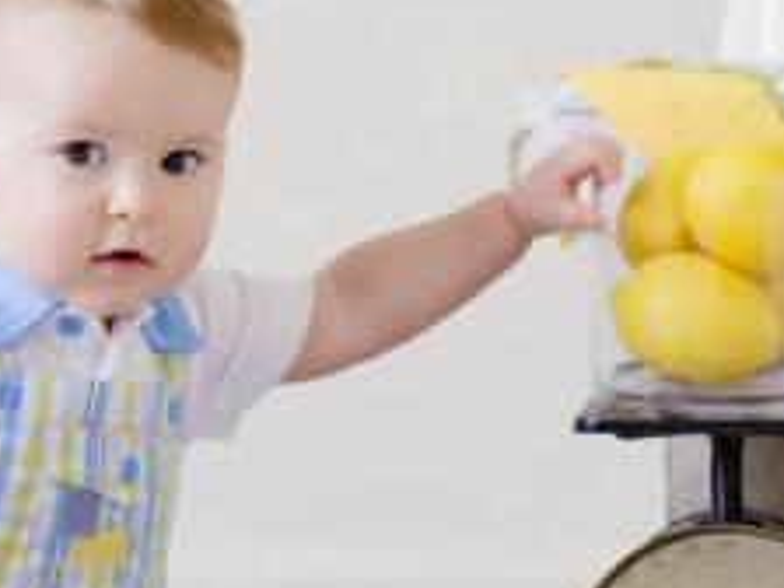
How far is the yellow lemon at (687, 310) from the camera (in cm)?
233.4
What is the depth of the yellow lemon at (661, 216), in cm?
237.8
